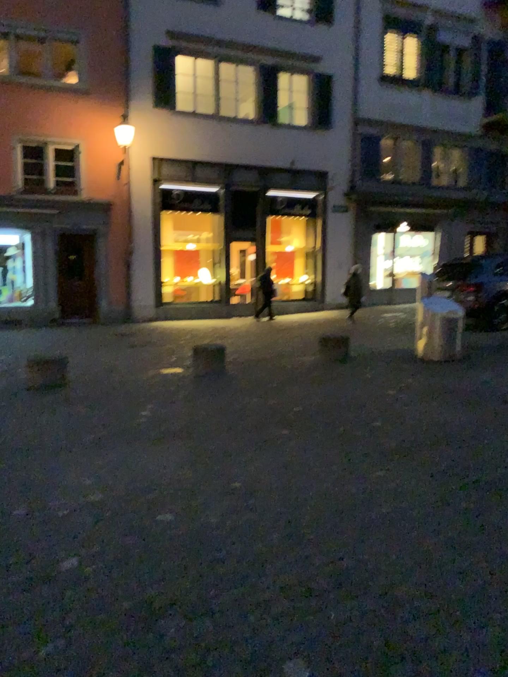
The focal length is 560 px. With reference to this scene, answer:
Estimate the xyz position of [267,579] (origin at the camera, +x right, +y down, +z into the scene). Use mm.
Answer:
(62, 1073, 2422)

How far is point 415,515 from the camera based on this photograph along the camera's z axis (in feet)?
10.0

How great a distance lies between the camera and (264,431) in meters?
4.85

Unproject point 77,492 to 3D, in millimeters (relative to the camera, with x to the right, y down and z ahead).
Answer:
(-1110, 1014, 3531)

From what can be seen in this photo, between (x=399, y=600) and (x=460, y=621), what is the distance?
9.4 inches

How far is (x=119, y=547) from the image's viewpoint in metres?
2.76

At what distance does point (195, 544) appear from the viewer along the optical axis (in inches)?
109

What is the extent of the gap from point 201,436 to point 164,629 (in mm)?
2659

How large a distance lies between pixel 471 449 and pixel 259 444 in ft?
5.25

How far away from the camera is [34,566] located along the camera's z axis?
8.52 feet

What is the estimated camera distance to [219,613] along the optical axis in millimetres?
2176

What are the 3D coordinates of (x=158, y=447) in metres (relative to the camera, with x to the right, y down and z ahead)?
(-0.75, 0.92, 4.46)

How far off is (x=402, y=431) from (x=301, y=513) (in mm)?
1925

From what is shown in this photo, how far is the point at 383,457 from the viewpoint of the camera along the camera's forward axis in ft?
13.4

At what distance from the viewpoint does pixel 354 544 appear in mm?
2729

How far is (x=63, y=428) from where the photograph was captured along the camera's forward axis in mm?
4977

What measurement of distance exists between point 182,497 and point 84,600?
113 cm
